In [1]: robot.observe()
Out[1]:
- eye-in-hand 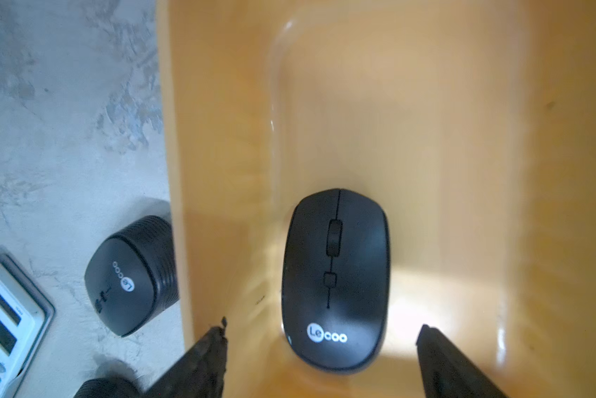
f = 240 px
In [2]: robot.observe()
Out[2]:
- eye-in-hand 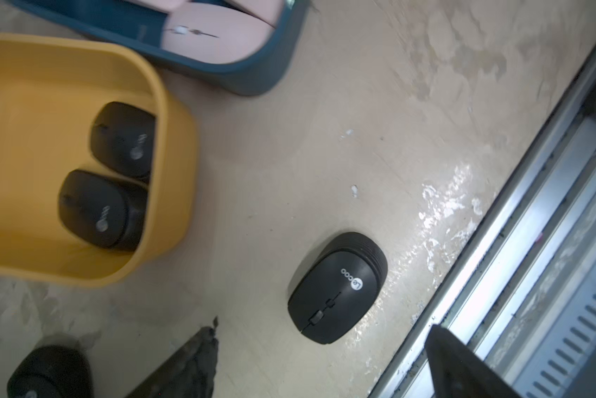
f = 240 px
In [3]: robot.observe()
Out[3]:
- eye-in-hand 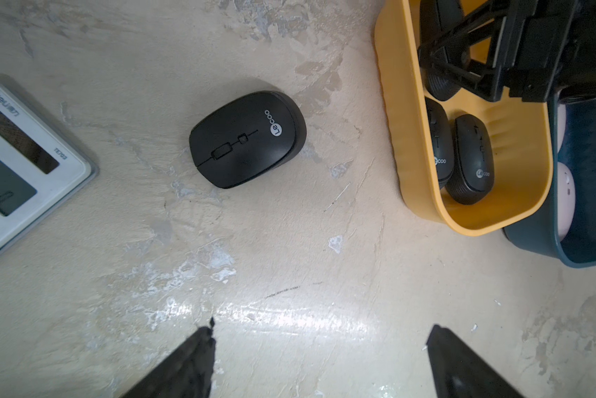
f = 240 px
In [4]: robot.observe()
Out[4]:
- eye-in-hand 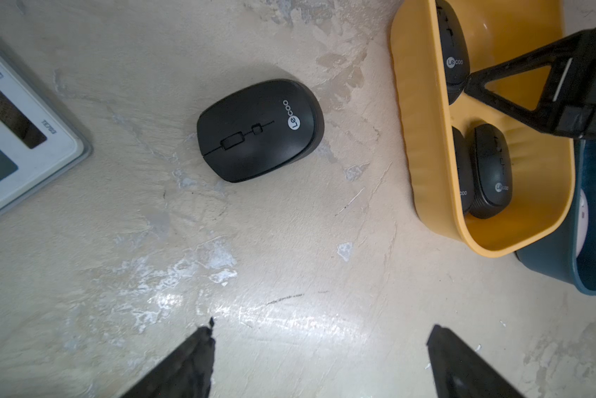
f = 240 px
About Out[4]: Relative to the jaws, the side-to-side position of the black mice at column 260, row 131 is 4.8 cm to the left.
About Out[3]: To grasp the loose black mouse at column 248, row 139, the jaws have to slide left.
